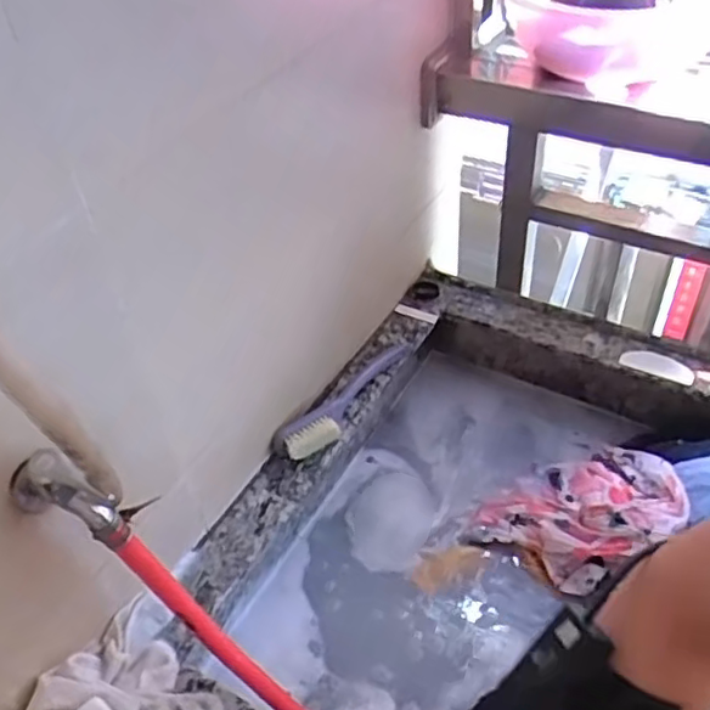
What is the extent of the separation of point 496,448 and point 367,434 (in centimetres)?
17.1

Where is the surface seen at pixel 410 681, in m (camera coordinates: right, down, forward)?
(0.058, 0.340, 0.775)

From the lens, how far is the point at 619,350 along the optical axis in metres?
0.944

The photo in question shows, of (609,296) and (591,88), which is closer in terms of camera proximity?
(591,88)

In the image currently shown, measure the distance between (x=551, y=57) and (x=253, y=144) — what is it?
48.7 centimetres

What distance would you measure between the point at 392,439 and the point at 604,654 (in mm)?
604

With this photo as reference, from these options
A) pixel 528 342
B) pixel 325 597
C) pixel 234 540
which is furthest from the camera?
pixel 528 342

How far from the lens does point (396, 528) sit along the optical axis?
3.063 ft

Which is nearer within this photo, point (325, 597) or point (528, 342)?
point (325, 597)

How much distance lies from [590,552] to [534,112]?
504 mm

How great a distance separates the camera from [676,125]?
71.6 centimetres

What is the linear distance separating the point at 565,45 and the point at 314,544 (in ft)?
2.100

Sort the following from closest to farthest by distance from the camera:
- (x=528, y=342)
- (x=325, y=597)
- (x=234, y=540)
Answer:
1. (x=234, y=540)
2. (x=325, y=597)
3. (x=528, y=342)

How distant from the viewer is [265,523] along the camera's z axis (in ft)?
2.602

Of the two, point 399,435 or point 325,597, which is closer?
point 325,597

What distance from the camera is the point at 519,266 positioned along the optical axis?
3.477 feet

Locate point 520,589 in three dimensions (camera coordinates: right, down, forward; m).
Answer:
(0.185, 0.261, 0.830)

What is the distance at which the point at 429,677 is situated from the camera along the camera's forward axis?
77.6 cm

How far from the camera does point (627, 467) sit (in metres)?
0.901

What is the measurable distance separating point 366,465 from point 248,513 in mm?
220

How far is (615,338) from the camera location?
0.959m

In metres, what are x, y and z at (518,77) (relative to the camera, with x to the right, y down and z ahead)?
(0.191, -0.325, 0.870)

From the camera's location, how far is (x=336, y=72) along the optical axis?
93.4cm
